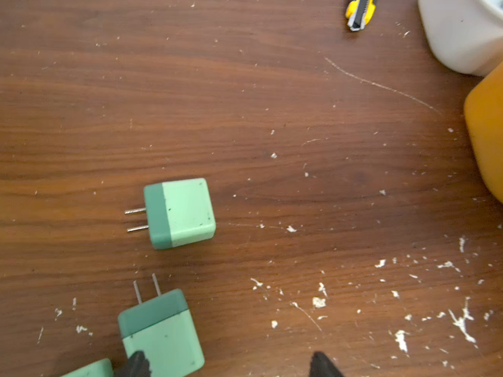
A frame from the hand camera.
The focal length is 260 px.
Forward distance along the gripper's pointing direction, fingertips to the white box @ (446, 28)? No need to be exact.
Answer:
279 mm
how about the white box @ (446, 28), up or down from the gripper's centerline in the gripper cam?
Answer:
up
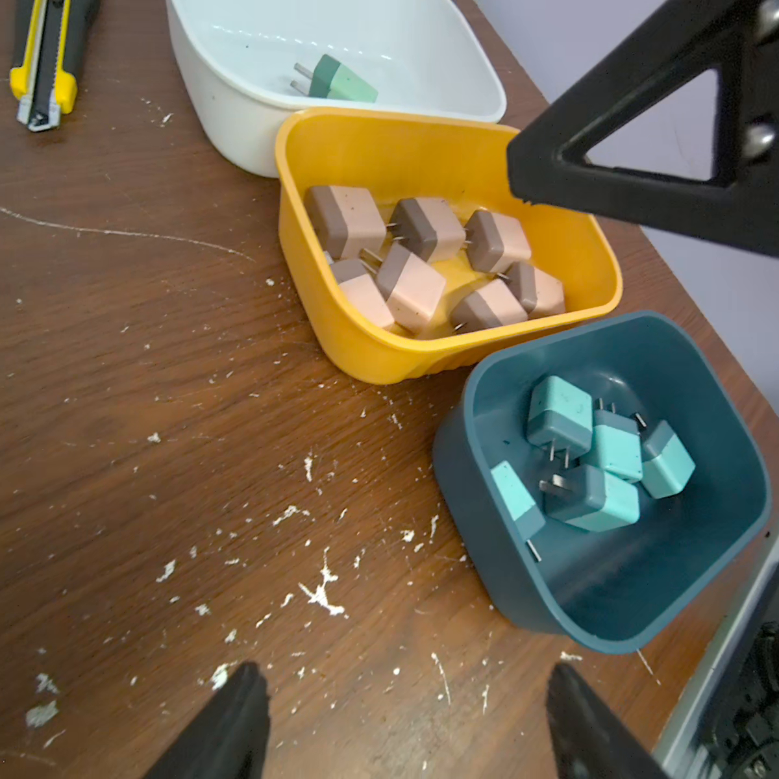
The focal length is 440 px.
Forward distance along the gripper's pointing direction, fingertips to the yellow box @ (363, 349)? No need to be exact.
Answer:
176 mm
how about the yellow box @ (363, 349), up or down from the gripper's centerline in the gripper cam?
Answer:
up
